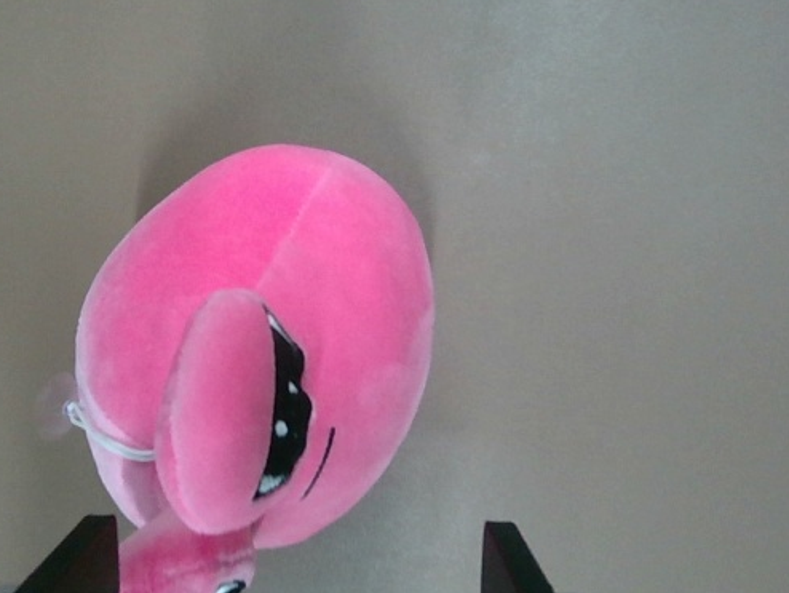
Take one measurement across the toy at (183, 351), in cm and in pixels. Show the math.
Real size ≈ 14.4 cm
Edge pixels: (109, 256), (322, 528)
Size in the image = √((322 - 109)² + (528 - 256)²) = 345 px
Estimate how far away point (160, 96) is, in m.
0.322
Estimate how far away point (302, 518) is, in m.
0.250
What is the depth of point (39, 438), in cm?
38.1
